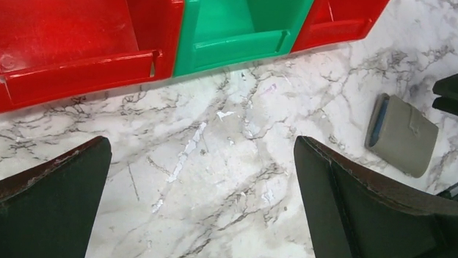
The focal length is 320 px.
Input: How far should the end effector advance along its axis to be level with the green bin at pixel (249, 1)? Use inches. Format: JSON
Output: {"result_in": 7.8}
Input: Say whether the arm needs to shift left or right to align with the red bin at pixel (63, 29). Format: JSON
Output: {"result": "left"}
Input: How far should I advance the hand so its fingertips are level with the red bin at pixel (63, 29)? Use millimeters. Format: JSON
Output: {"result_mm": 111}
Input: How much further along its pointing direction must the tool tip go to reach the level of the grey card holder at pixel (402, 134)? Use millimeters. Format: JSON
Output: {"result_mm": 143}
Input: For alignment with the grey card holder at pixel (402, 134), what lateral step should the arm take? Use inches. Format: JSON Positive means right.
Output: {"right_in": 9.5}
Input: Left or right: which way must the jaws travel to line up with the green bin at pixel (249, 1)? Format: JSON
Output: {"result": "right"}
